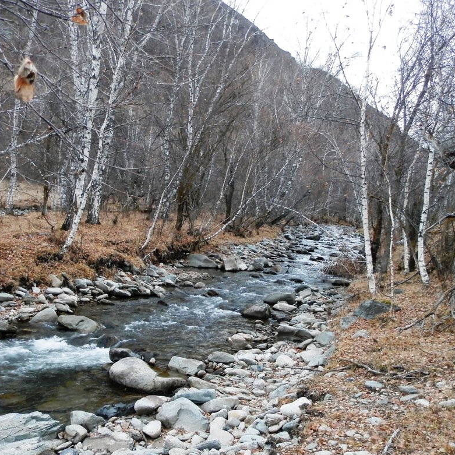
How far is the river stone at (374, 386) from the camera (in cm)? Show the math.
Edges: (364, 383), (383, 386)
Physical size ≈ 25.0 cm
Size in the image = √((383 − 364)² + (386 − 383)²) = 19 px
Focal length ≈ 390 px
Depth = focal length × physical size ÷ size in the image = 390 × 25.0 ÷ 19 = 513.2 cm
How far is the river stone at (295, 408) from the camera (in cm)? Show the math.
Edges: (281, 414), (311, 401)
Physical size ≈ 39.3 cm
Size in the image = √((311 − 281)² + (414 − 401)²) = 33 px
Depth = focal length × physical size ÷ size in the image = 390 × 39.3 ÷ 33 = 464.5 cm
